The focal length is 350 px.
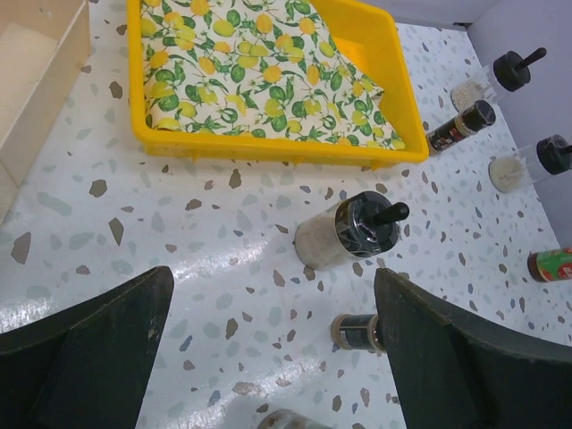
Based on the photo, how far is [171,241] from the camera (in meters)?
0.350

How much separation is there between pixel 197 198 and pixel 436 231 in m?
0.359

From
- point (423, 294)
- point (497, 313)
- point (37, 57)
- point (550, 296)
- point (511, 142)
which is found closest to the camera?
point (423, 294)

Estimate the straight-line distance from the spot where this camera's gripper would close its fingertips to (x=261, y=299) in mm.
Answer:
237

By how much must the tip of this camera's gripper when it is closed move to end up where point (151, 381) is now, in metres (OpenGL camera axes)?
(-0.117, -0.122, -0.160)

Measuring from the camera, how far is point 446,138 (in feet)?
1.749

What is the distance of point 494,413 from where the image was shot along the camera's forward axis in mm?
63

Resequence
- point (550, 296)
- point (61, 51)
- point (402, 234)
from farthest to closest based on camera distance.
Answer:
1. point (550, 296)
2. point (402, 234)
3. point (61, 51)

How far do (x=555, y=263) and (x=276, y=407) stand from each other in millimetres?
515

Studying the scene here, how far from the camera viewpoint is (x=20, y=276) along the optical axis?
11.31 inches

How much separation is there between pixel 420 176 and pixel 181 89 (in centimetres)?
37.3

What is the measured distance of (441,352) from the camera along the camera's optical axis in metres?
0.084

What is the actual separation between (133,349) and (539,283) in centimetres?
70.5

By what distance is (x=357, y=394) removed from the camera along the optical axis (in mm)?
395

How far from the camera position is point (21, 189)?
12.00 inches

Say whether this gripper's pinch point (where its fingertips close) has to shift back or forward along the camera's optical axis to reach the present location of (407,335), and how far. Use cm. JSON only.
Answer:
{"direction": "back", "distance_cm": 4.1}

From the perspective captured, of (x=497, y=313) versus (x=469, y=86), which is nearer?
(x=497, y=313)

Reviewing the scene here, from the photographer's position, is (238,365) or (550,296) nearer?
(238,365)

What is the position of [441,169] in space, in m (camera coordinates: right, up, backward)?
(0.248, 0.080, -0.576)

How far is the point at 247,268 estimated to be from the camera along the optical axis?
1.240 feet

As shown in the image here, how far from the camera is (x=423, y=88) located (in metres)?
0.616

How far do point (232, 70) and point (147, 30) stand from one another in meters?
0.100

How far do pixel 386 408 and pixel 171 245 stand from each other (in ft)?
1.017

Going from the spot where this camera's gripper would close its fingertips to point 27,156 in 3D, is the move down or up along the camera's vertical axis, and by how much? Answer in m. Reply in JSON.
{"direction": "up", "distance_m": 0.076}

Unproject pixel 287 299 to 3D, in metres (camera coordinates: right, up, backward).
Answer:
(-0.005, -0.092, -0.389)

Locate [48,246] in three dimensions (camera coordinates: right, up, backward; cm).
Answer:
(-21.3, -2.5, -30.2)
